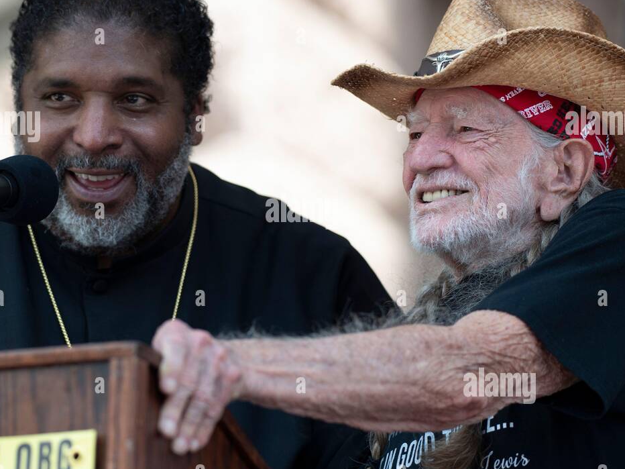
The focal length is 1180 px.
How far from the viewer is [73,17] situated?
11.7 ft

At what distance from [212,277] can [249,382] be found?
1.74m

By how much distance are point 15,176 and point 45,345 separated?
1.16 m

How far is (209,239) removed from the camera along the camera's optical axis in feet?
12.7

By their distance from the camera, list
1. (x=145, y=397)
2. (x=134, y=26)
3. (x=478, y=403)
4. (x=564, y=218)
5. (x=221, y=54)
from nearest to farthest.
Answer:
(x=145, y=397) → (x=478, y=403) → (x=564, y=218) → (x=134, y=26) → (x=221, y=54)

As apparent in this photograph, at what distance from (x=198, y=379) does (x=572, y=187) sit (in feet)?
4.78

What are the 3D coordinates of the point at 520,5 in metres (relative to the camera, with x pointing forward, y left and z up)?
(3.34, -0.59, 0.65)

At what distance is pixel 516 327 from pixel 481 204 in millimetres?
724

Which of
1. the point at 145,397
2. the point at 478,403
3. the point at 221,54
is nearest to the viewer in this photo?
the point at 145,397

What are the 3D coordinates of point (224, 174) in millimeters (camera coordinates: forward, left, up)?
(6092, 452, 308)

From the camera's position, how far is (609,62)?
3.06 metres

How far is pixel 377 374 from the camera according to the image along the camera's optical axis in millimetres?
2226

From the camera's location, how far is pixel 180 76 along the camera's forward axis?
12.2 feet

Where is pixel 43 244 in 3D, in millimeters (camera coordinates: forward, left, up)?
(3752, 858, -32)

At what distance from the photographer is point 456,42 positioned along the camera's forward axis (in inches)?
127

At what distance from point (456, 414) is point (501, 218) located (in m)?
0.81

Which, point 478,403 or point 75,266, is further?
point 75,266

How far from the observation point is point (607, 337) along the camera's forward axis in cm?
245

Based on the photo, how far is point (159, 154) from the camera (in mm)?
3611

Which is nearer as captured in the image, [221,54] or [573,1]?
[573,1]

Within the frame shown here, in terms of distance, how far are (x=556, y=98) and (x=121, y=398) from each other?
5.82 feet

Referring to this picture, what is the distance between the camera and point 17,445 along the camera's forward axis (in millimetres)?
1854

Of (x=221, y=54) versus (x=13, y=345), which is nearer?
(x=13, y=345)
